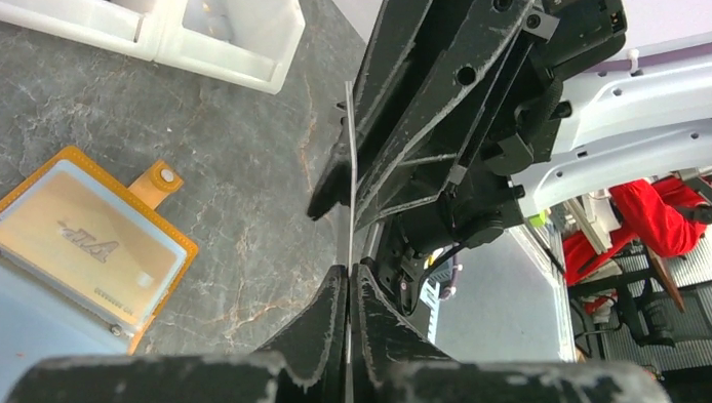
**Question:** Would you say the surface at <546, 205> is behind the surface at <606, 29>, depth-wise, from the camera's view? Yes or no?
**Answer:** yes

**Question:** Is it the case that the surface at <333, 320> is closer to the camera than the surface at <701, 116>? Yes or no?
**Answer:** yes

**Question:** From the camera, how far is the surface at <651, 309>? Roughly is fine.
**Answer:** Seen from the camera, the surface at <651, 309> lies at a depth of 360 centimetres.

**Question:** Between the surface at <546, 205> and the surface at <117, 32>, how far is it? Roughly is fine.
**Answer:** The 3D distance between the surface at <117, 32> and the surface at <546, 205> comes to 39 centimetres.

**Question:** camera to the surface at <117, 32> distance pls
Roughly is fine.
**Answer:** The surface at <117, 32> sits 29 centimetres from the camera.

